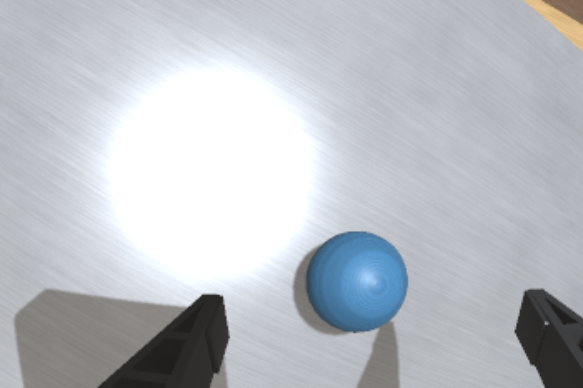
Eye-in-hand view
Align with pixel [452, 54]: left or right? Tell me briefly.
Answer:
Pretty sure it's right.
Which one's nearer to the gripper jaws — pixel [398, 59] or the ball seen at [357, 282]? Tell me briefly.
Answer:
Closer one's the ball seen at [357, 282].
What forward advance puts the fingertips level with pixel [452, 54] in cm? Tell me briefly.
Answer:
Pixel [452, 54] is 14.5 centimetres ahead.
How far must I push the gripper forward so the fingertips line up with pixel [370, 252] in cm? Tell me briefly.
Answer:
4.6 centimetres forward.
